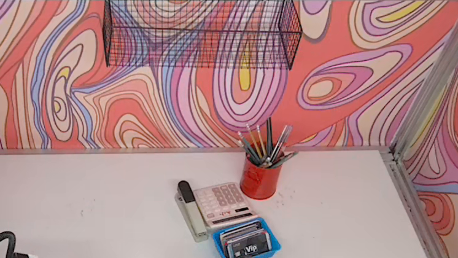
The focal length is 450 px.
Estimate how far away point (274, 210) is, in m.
1.12
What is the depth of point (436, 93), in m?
1.12
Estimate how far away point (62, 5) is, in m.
0.98
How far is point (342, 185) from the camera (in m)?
1.18
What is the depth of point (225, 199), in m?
1.11
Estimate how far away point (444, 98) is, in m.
1.10
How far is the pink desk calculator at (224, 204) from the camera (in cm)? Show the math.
Real size ≈ 12.3 cm
Edges: (201, 209), (248, 199)
Size in pixels = √((248 - 201)² + (209 - 199)²) = 48 px
Depth = focal length · real size / size in pixels = 450 · 12.3 / 48 = 115.3 cm
